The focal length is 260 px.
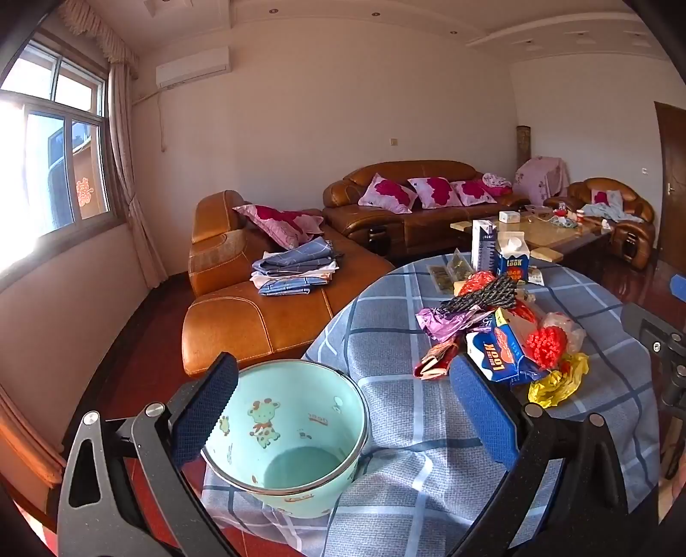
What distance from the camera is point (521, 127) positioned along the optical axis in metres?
3.148

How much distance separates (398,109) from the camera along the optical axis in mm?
2627

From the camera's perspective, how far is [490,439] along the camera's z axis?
2.85 inches

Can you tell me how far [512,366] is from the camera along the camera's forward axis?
213 millimetres

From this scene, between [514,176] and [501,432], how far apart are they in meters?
4.508

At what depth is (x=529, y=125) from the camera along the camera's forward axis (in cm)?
301.5

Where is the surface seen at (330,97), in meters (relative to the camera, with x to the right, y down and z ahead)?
(-0.138, -1.991, 2.366)

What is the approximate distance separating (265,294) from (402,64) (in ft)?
10.622

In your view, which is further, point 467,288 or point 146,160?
point 146,160

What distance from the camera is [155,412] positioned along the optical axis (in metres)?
0.064

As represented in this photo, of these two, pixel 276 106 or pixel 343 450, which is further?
pixel 276 106

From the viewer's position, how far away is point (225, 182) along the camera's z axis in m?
2.346

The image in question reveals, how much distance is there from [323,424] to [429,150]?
3.315m

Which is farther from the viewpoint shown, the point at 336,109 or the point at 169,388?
the point at 336,109

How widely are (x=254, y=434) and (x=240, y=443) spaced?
0.038 m

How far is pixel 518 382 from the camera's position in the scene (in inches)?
8.70

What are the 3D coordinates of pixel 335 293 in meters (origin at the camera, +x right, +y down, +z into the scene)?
(-0.032, 0.048, 1.052)

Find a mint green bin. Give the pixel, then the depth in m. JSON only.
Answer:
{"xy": [292, 433], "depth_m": 0.432}
